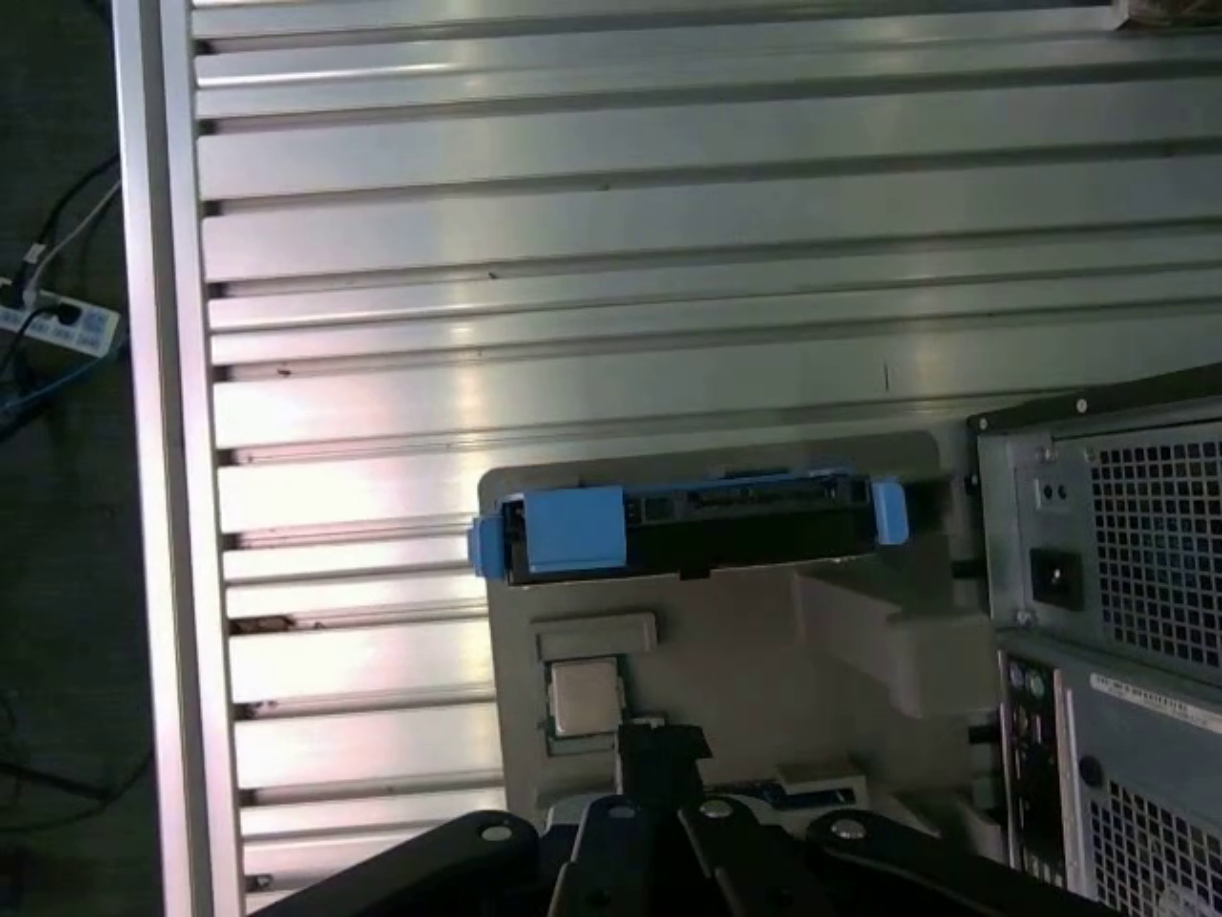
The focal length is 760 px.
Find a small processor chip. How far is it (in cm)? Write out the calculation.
Pixel: (583, 696)
Endpoints: (582, 659), (590, 735)
Apparent size = sqrt((590 - 582)^2 + (735 - 659)^2) = 76 px
Real size: about 3.3 cm
Depth = focal length * real size / apparent size = 760 * 3.3 / 76 = 33.0 cm
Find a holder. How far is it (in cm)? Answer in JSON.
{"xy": [764, 660], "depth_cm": 35.0}
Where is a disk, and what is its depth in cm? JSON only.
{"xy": [688, 532], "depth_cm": 20.4}
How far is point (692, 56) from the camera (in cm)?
36.8
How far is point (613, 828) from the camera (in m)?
0.11
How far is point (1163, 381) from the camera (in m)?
0.24
